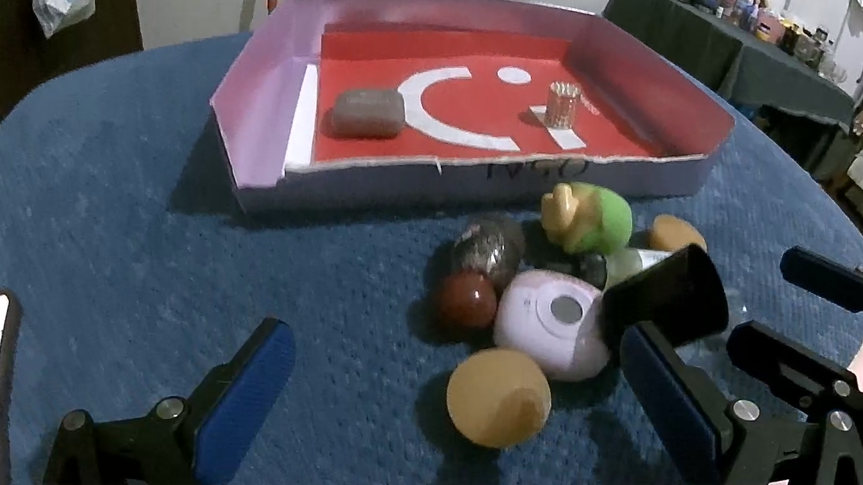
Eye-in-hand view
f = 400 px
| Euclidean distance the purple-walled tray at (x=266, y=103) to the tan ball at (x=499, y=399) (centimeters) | 24.5 |
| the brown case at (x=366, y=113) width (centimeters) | 5.0 |
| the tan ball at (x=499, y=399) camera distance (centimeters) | 12.7 |
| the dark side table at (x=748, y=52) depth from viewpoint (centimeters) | 85.9 |
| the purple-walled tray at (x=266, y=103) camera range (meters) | 0.257 |
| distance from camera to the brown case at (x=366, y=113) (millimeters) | 252 |
